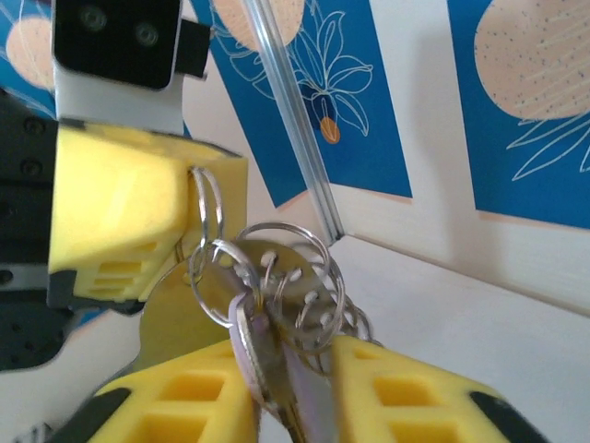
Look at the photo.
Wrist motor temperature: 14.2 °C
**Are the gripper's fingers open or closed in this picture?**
The gripper is closed around something thin between its fingers.

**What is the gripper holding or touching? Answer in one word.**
Keys

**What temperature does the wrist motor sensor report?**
The wrist motor sensor reports 14.2 °C.

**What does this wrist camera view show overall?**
Yellow gripper fingers are in the foreground with a bunch of metal keys and rings between them. Behind them are a white surface and a pale wall with blue panels decorated with peach circles and white leaf outlines. A clear rod or tube stands near the wall, and yellow and black mechanical parts are on the left.

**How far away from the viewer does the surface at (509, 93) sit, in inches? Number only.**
17.4

